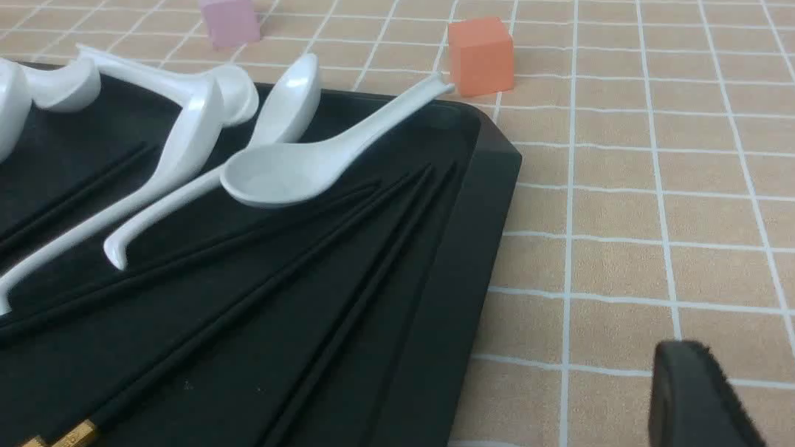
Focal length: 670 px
**Question:** To widen the gap between the pale pink cube at column 228, row 12 and the orange cube at column 480, row 55 by nudging only the orange cube at column 480, row 55, which side of the orange cube at column 480, row 55 do you touch, left or right, in the camera's view?
**Answer:** Left

**Question:** If I'm looking into the lens and want the pale pink cube at column 228, row 12 moved next to the orange cube at column 480, row 55, do I move it to my left or right?
**Answer:** Left

